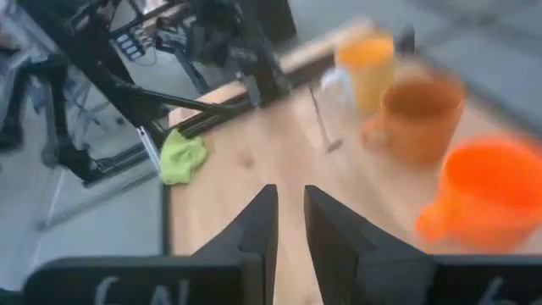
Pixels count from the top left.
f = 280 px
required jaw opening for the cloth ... 111 mm
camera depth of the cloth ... 731 mm
